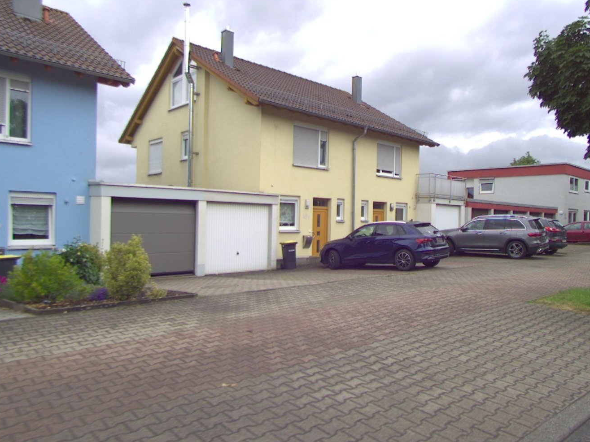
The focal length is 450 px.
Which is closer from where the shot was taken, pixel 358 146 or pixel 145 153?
pixel 358 146

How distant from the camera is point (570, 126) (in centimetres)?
852

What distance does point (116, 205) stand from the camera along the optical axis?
11.7 m

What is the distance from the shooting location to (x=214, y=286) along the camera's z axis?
29.2ft

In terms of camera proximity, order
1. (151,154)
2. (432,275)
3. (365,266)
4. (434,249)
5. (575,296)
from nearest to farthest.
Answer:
(575,296)
(432,275)
(434,249)
(365,266)
(151,154)

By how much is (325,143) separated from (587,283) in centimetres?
1071

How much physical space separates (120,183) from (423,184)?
14903 mm

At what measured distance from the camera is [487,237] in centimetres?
1766

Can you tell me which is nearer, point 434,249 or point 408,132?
point 434,249

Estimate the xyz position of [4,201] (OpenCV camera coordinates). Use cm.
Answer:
(-685, -43, 1066)

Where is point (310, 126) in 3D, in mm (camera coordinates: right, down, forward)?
(625, -3522, 17234)

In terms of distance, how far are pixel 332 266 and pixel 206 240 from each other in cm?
409

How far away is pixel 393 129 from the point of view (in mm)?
19491

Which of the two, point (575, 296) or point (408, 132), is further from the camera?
point (408, 132)

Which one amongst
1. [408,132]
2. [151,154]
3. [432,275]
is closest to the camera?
[432,275]

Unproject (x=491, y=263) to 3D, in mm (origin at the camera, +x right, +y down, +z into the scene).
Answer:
(6273, 1301, 14125)

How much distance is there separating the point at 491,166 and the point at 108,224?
117 feet

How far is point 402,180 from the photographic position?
69.5ft

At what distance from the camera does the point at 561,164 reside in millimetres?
34705

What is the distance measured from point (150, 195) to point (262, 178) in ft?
15.1

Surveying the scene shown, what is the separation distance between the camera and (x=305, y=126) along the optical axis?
17.1 m

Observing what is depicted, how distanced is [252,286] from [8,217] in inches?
254

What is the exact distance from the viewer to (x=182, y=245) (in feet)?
42.4
